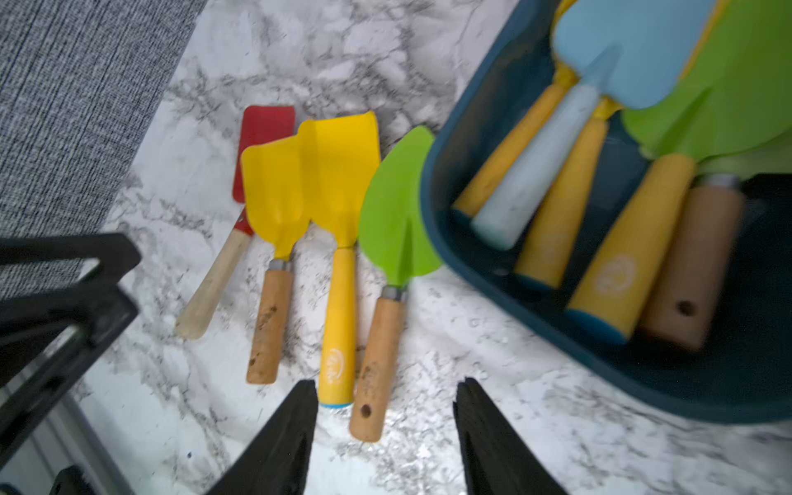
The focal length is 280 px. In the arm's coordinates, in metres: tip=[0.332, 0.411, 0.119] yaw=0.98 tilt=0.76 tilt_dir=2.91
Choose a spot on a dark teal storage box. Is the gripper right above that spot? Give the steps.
Dark teal storage box: at (708, 396)
Spot straight below the gripper: (435, 355)
Error right in the image ~ 0.108 m
Error up in the image ~ -0.001 m
Image right, in the arm's axes = (cos(yaw), sin(yaw)) = (cos(0.98), sin(0.98)) = (0.557, 0.830)
Image up, in the arm's axes = (-sin(yaw), cos(yaw)) = (-0.830, 0.557)
Move = error right * image right + error up * image up = 0.108 * (0.557, 0.830) + (-0.001) * (-0.830, 0.557) = (0.061, 0.089) m
Goal = tip + move = (0.332, 0.411) + (0.061, 0.089) = (0.393, 0.500) m
Distance to move = sqrt(0.061**2 + 0.089**2) = 0.108 m
Lined up (within 0.02 m)? 0.108 >= 0.02, so no
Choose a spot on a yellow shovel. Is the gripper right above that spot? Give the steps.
Yellow shovel: at (339, 147)
Spot straight below the gripper: (435, 355)
Error right in the image ~ -0.069 m
Error up in the image ~ 0.149 m
Image right, in the arm's axes = (cos(yaw), sin(yaw)) = (cos(0.98), sin(0.98)) = (0.557, 0.830)
Image up, in the arm's axes = (-sin(yaw), cos(yaw)) = (-0.830, 0.557)
Move = error right * image right + error up * image up = -0.069 * (0.557, 0.830) + 0.149 * (-0.830, 0.557) = (-0.162, 0.026) m
Goal = tip + move = (0.332, 0.411) + (-0.162, 0.026) = (0.170, 0.437) m
Distance to move = sqrt((-0.162)**2 + 0.026**2) = 0.164 m
Lined up (within 0.02 m)? 0.164 >= 0.02, so no
